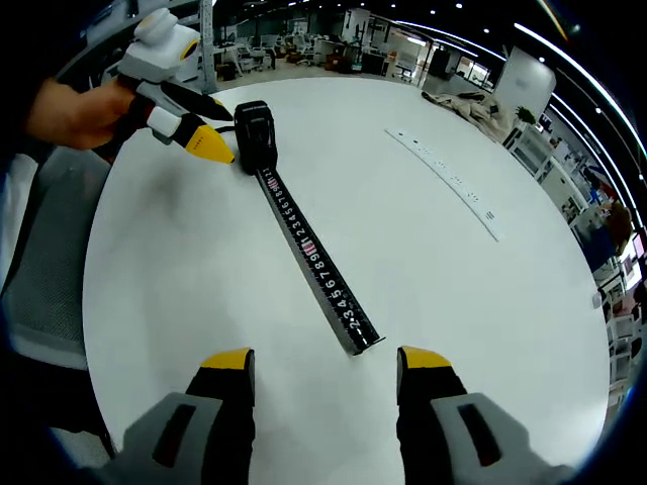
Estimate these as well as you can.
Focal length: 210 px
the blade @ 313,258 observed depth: 19.0 centimeters.
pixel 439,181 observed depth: 30.3 centimeters.
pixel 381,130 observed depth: 36.8 centimeters.
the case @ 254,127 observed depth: 20.9 centimeters.
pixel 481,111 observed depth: 57.5 centimeters.
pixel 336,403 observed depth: 13.9 centimeters.
